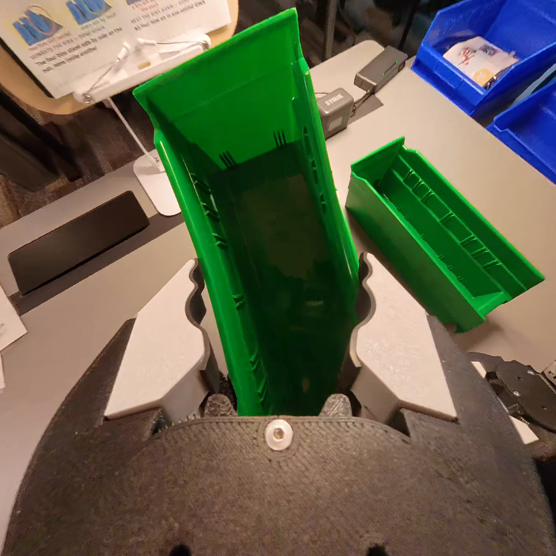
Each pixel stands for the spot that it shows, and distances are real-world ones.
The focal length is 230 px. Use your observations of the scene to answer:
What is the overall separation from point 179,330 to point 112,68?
0.450 metres

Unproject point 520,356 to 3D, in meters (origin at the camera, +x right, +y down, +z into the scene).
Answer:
(0.382, 0.124, 0.367)

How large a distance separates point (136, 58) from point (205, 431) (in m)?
0.492

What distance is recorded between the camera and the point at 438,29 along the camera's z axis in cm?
55.1

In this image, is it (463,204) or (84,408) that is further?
(463,204)

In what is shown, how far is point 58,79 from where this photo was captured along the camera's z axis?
0.313m

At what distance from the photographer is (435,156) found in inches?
18.89

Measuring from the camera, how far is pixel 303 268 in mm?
240

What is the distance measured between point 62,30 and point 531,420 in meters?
0.689

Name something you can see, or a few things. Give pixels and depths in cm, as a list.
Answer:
- grey table (406, 120): 50.9 cm
- white stand (148, 67): 33.9 cm
- long green bin (240, 135): 20.5 cm

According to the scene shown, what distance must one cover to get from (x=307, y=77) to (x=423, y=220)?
1.172ft

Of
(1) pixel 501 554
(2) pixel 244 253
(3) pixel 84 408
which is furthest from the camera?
(2) pixel 244 253

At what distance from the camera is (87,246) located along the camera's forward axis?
1.449 feet

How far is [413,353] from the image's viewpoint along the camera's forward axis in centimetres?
7.2

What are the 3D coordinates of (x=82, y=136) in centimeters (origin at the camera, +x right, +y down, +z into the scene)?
(-139.3, -100.9, 166.4)

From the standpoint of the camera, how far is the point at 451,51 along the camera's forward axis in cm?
58.6

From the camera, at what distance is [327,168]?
0.146 metres

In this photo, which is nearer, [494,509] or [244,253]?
[494,509]
